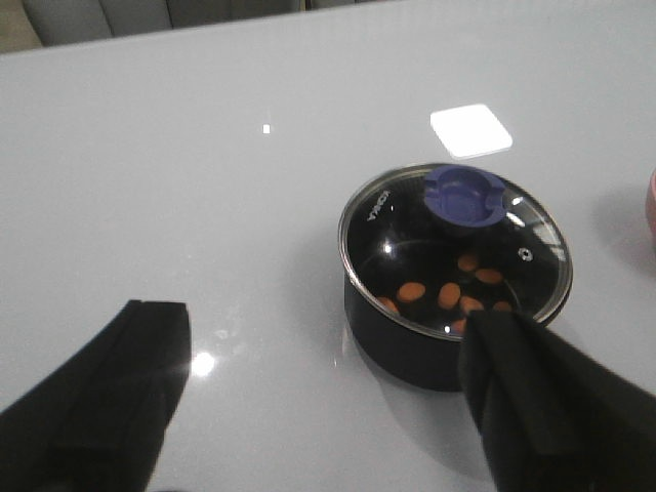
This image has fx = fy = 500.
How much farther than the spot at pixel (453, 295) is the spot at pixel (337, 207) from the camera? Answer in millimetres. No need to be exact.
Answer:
About 120 mm
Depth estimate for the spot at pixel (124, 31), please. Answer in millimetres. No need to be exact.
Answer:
About 994 mm
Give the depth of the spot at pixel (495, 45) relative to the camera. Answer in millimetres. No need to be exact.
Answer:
About 765 mm
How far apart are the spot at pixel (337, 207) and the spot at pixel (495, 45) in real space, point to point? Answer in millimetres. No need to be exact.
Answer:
About 418 mm
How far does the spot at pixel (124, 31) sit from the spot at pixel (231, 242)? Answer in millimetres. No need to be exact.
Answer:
About 699 mm
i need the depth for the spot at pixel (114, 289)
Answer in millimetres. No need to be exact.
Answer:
About 465 mm
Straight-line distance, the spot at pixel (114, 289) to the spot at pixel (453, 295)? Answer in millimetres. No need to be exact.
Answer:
About 303 mm
